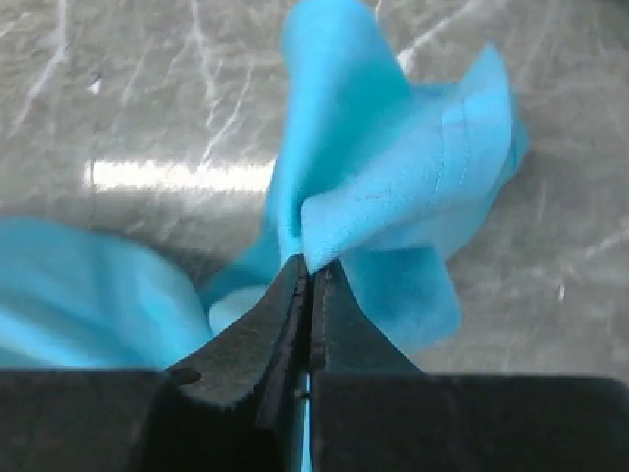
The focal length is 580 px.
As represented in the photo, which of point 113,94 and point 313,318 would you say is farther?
point 113,94

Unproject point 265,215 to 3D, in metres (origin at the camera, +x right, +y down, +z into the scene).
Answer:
(-0.034, -0.015, 0.404)

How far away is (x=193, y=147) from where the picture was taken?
0.421 meters

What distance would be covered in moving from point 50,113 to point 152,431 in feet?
1.529

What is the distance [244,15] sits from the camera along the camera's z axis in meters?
0.412

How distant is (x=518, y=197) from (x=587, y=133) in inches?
2.41

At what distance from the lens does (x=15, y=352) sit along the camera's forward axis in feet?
1.064

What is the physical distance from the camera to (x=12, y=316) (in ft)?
1.066

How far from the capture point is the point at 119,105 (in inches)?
17.05

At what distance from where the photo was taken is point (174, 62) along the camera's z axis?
0.424 m

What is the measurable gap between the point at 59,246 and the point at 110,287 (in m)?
0.047

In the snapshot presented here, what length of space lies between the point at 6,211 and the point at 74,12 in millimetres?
162

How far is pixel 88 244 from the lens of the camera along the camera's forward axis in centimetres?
38.7

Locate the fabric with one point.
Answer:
(390, 163)

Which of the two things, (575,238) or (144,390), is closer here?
(144,390)

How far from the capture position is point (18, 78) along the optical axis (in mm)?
450

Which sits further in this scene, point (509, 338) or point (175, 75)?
point (175, 75)

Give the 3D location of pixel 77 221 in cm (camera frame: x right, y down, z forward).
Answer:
(-17.9, -1.2, 44.1)
